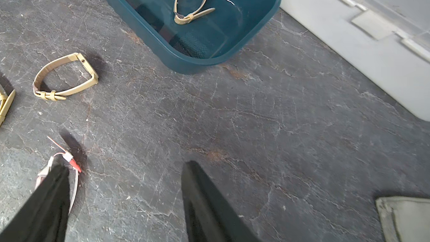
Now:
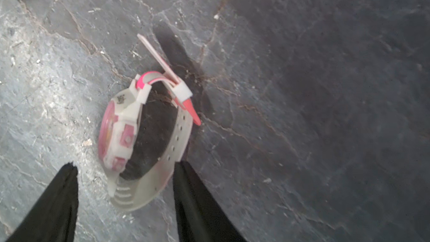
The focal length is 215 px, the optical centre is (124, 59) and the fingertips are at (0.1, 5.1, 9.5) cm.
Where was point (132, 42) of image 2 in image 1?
[50, 142]
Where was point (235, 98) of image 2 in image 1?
[102, 156]
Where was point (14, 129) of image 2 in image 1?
out of view
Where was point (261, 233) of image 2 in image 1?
[133, 233]
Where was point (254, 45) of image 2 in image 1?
[106, 128]
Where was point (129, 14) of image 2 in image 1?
[47, 129]
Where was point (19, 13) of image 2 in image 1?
out of view
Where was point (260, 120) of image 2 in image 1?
[117, 164]
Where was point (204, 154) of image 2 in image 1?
[93, 192]
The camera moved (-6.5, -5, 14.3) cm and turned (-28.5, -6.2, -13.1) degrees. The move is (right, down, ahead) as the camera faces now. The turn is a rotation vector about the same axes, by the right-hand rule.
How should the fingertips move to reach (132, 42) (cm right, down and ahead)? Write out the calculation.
Match in image 1: (50, 142)
Lens distortion: small
Corrected for the turn = (50, 142) rotated by (28.5, 6.2, 13.1) degrees = (74, 16)
Shift in x = 74 - 132 = -58 px
Pixels from centre = 74 - 124 = -50 px
Depth = (focal length * move right - pixels from centre * move ahead) / shift = (215 * (-6.5) - (-50) * 14.3) / (-58) = (-1397.5 - (-715)) / (-58) = -682.5 / (-58) = 11.8 cm
Right of the camera = (x - centre x) * depth / focal length = (132 - 124) * 11.8 / 215 = 0.4 cm
Down from the camera = (y - centre y) * depth / focal length = (42 - 59) * 11.8 / 215 = -0.9 cm
Offset = (right, down, depth) - fingertips = (0.4, -0.9, 11.8) - (0.1, 5.1, 9.5) = (0.3, -6.0, 2.3) cm
Between the fingers? no
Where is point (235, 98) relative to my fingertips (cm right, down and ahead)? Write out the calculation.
Match in image 1: (102, 156)
Lens distortion: small
Corrected for the turn = (102, 156) rotated by (28.5, 6.2, 13.1) degrees = (119, 39)
Shift in x = 119 - 235 = -116 px
Pixels from centre = 119 - 124 = -5 px
Depth = (focal length * move right - pixels from centre * move ahead) / shift = (215 * (-6.5) - (-5) * 14.3) / (-116) = (-1397.5 - (-71.5)) / (-116) = -1326 / (-116) = 11.4 cm
Right of the camera: about 5.9 cm
Down from the camera: about 1.9 cm
Offset = (right, down, depth) - fingertips = (5.9, 1.9, 11.4) - (0.1, 5.1, 9.5) = (5.8, -3.2, 1.9) cm
Between the fingers? no
